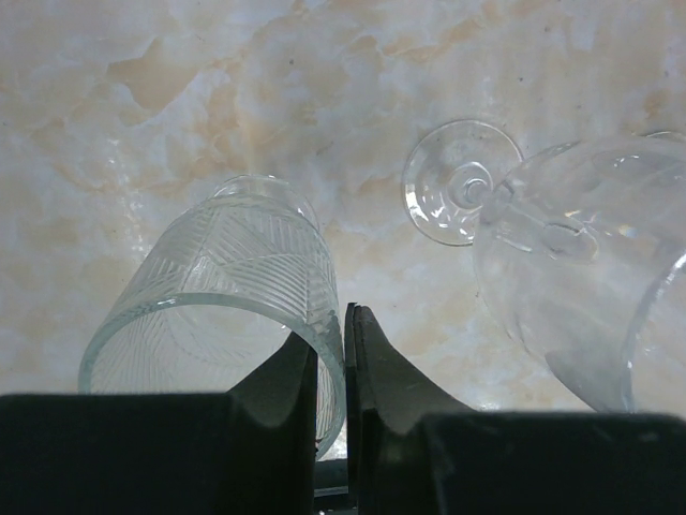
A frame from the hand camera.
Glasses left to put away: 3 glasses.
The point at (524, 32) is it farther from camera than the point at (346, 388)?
Yes.
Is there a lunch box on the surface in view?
No, there is no lunch box in view.
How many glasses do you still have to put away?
3 glasses
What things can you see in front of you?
I can see a clear textured glass tumbler, clear stemmed glassware and a marbled surface, along with my black gripper.
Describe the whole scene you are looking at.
I am looking down at a shiny cream and tan surface with a marble-like pattern. A clear tumbler with a ridged, cut-style pattern is on the left, and clear stemmed glassware is on the right. The black fingers of my gripper reach in from the bottom.
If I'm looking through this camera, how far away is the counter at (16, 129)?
Approximately 9.0 inches.
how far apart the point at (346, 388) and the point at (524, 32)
Approximately 8.1 inches.
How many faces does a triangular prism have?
A triangular prism has five faces.
